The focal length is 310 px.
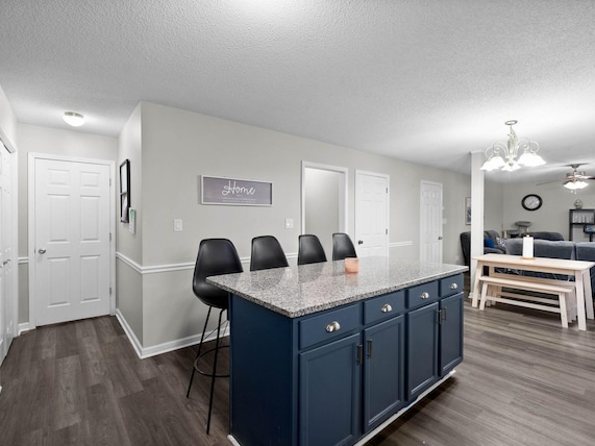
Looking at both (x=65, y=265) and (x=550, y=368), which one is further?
(x=65, y=265)

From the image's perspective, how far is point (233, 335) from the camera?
5.97ft

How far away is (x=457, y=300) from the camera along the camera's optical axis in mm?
2478

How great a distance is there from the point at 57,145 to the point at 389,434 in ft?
14.9

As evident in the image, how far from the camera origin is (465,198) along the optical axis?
7511 millimetres

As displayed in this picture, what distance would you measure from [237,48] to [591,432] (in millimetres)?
3245

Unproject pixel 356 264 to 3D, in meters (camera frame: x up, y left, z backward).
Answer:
(-0.30, -0.44, -2.27)

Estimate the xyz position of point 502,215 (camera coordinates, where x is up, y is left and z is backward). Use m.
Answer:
(0.24, -6.39, -9.50)

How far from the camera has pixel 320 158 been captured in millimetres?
4477

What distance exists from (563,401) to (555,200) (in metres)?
8.62

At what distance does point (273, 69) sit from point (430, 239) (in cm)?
533

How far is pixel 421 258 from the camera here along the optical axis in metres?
6.20

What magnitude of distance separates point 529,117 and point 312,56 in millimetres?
2679

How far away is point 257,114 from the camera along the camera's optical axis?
334 centimetres

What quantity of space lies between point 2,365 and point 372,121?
14.1 feet

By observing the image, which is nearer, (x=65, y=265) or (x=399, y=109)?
(x=399, y=109)

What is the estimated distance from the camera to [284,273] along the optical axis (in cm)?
229

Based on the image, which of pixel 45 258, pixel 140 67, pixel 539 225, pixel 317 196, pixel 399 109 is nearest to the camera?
pixel 140 67

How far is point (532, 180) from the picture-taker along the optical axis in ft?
28.3

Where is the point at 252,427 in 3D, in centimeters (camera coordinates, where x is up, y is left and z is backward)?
(-109, 24, -166)

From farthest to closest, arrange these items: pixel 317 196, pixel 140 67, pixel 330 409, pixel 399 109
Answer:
pixel 317 196 → pixel 399 109 → pixel 140 67 → pixel 330 409

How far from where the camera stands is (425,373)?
2148 millimetres

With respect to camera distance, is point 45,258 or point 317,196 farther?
point 317,196
